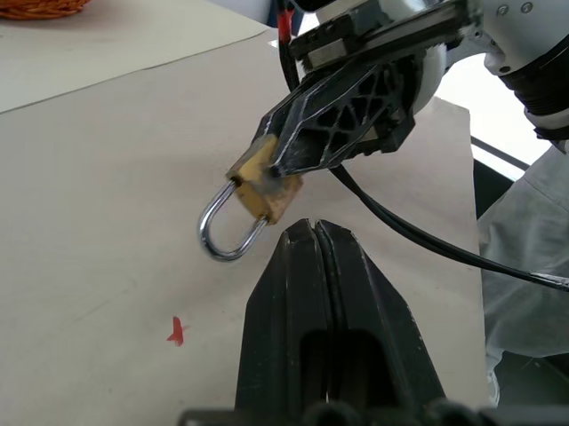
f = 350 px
Prompt: what is distance between the surface at (79,409) and the surface at (97,375)
Report lengths in cm.
Response: 1.4 cm.

Prompt: If I'm looking through this camera, how far away is the surface at (172,335)?
(A) 4.9 cm
(B) 7.4 cm
(C) 16.8 cm
(D) 11.1 cm
Response: C

Prompt: Tell me how far into the scene the surface at (74,90) sits, measured from the camera.
(A) 10.9 cm
(B) 6.5 cm
(C) 18.3 cm
(D) 30.7 cm
Response: D

